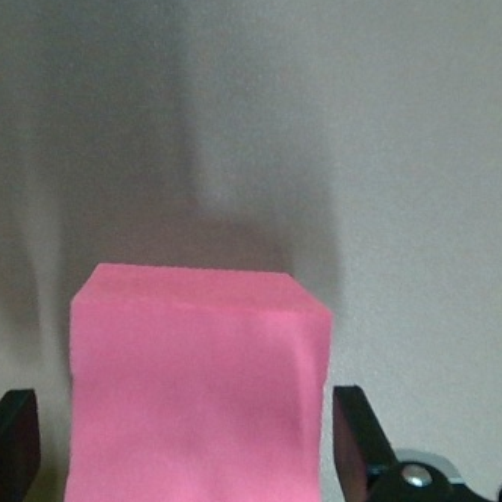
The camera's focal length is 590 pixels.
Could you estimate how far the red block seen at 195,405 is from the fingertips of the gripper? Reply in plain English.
The red block seen at 195,405 sits 4.0cm from the gripper's fingertips.
